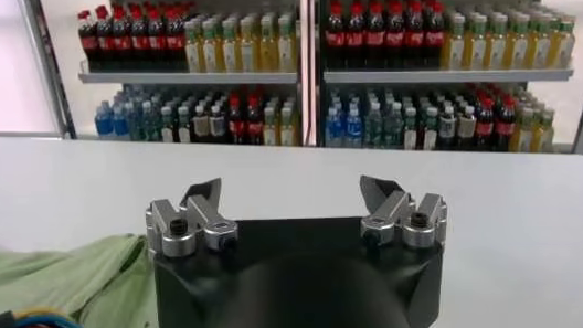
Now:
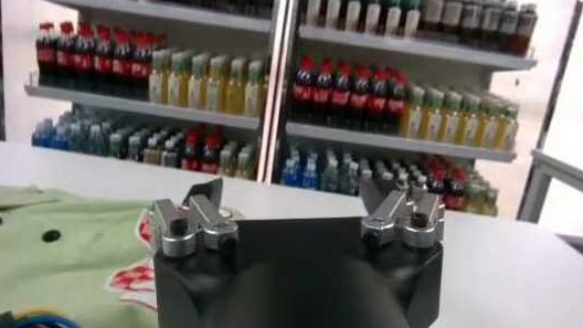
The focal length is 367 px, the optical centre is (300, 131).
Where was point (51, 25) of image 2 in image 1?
[88, 13]
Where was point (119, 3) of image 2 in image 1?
out of view
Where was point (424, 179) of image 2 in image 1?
[472, 109]
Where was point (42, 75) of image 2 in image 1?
[90, 62]
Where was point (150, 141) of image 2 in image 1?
[198, 109]
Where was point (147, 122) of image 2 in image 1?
[191, 90]
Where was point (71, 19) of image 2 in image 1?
[103, 3]
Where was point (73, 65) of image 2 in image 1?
[115, 48]
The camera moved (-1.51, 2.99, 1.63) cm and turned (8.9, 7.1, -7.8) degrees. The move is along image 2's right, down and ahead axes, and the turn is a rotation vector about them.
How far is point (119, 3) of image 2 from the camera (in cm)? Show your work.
In image 1: out of view, so can't triangulate
Depth by eye ≈ 131.3 cm
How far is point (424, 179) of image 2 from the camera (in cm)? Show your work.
In image 1: (472, 109)
Lens distortion: small
Without the rotation = (472, 109) rotated by (-8.9, -7.1, 7.8) degrees = (418, 185)
Shift in x = 418 − 424 = -6 px, too small to triangulate
Depth by eye ≈ 141.5 cm
